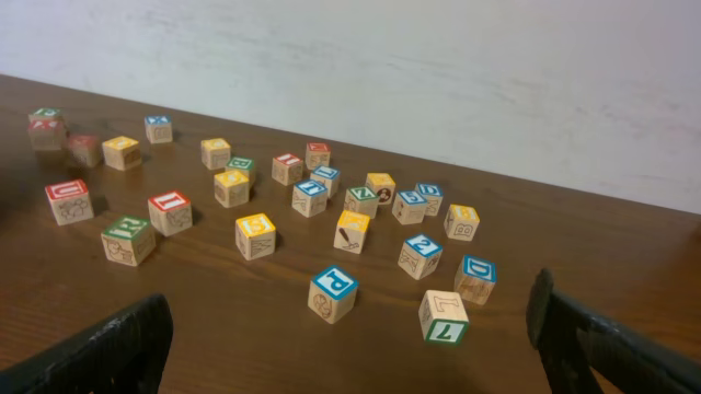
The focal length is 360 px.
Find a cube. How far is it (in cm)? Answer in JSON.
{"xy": [444, 321], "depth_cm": 28.4}
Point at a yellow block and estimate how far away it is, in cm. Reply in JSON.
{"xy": [256, 224], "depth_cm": 34.5}
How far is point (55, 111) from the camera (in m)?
0.48
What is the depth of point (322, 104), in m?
0.60
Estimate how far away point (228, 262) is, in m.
0.34
